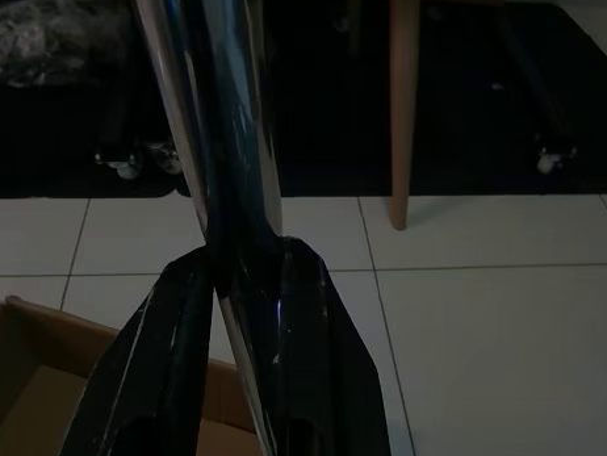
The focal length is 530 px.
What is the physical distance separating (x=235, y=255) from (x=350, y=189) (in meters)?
0.961

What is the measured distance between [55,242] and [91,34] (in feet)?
1.762

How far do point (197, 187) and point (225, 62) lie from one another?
0.022 metres

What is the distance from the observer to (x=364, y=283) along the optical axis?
91.5 centimetres

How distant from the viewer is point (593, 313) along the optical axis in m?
0.909

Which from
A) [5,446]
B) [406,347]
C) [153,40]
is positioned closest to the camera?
[153,40]

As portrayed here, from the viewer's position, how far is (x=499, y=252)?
97.6 cm

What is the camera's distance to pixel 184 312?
0.086 meters

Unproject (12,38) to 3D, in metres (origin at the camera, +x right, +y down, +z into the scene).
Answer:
(-0.654, -0.424, 1.149)

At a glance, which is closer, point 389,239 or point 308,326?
point 308,326

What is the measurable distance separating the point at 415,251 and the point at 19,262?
685 mm

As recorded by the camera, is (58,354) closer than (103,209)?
Yes

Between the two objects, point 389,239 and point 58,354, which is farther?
point 389,239

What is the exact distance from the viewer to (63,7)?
115.8 cm

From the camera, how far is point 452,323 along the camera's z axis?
87.6 cm

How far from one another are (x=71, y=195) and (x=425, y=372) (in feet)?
2.293

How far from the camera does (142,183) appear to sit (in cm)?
101.6

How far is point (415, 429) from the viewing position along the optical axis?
76.8cm

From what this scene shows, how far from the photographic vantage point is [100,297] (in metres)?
0.857

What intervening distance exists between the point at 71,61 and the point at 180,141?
124.9 centimetres

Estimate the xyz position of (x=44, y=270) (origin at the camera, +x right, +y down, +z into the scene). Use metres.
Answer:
(-0.433, 0.070, 0.881)

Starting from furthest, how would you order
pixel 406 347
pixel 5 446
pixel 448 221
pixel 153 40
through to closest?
pixel 448 221, pixel 406 347, pixel 5 446, pixel 153 40

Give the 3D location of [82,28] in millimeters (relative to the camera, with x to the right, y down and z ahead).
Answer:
(-505, -455, 1168)
